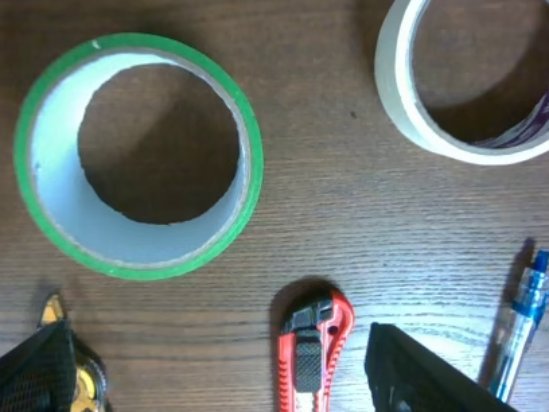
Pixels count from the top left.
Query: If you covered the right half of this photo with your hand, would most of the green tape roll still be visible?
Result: yes
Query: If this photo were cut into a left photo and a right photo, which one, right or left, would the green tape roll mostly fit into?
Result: left
